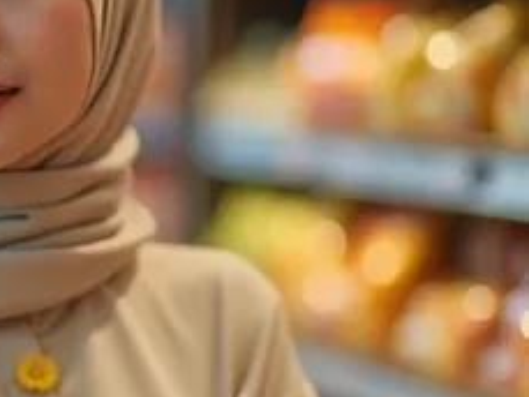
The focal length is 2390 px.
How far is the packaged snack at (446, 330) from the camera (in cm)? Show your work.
Endpoints: (464, 279), (429, 376)
True size ~ 16.9 cm
Size in pixels = sqrt((464 - 429)**2 + (376 - 279)**2) = 103 px
Depth = focal length * true size / size in pixels = 2390 * 16.9 / 103 = 392.1 cm
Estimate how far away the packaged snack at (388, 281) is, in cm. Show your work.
Endpoints: (400, 210), (374, 353)
True size ~ 26.2 cm
Size in pixels = sqrt((400 - 374)**2 + (353 - 210)**2) = 145 px
Depth = focal length * true size / size in pixels = 2390 * 26.2 / 145 = 431.8 cm
